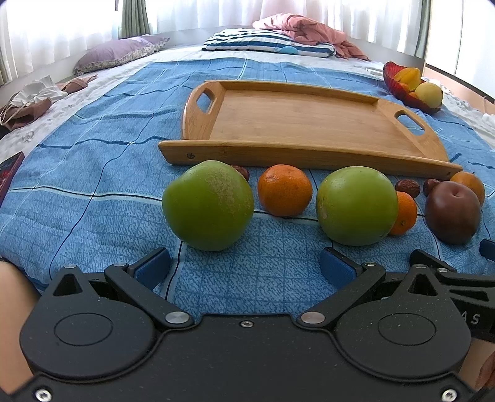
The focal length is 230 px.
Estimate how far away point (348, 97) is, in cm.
39.6
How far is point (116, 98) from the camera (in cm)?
40.2
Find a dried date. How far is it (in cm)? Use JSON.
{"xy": [408, 187], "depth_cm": 18.5}
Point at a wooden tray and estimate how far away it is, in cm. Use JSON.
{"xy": [297, 123], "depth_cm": 29.3}
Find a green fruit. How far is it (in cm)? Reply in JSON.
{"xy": [207, 206], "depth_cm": 12.3}
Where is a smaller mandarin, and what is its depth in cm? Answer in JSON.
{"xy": [405, 213], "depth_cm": 14.5}
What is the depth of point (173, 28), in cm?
134.3
